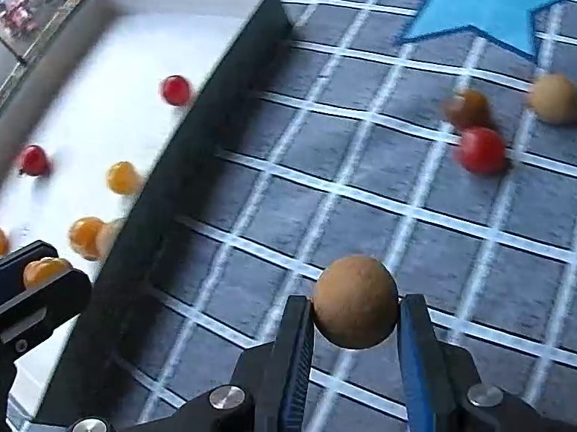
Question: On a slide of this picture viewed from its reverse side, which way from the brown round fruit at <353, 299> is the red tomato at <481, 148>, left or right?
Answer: left

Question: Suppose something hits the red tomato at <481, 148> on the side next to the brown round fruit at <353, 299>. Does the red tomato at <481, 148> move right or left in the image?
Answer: right

